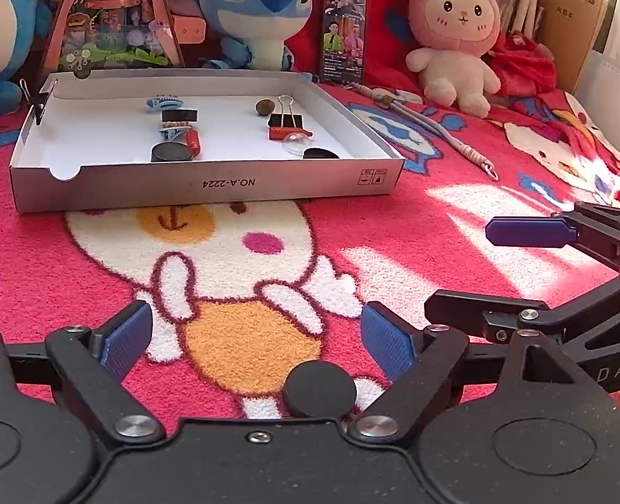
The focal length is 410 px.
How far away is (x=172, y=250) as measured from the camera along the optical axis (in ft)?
0.776

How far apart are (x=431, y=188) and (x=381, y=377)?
0.234 meters

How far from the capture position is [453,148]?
488 millimetres

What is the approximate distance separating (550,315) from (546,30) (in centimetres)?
86.6

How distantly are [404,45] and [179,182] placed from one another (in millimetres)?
564

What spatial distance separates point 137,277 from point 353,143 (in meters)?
0.257

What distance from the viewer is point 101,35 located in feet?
1.204

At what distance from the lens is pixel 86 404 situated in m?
0.064

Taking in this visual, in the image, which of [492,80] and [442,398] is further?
[492,80]

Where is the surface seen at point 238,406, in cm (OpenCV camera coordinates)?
(-3.0, 6.9, 17.2)

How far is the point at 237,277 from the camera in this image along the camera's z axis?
23.4 cm

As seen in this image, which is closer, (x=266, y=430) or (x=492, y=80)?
(x=266, y=430)

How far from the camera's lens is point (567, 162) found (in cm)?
55.2

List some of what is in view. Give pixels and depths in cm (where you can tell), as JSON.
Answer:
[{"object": "pink rabbit", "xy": [455, 26], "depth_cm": 57.4}, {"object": "shallow white cardboard box", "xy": [207, 188], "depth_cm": 27.1}, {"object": "black binder clip", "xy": [287, 120], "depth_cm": 40.1}, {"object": "black disc", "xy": [171, 152]}, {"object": "phone", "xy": [343, 34], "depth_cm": 58.0}, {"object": "blue hair clip", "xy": [164, 103]}]

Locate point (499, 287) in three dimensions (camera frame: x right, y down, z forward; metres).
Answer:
(0.144, 0.030, 0.289)

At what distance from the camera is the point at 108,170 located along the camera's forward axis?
0.230 meters

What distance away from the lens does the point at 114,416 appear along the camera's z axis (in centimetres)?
6.1
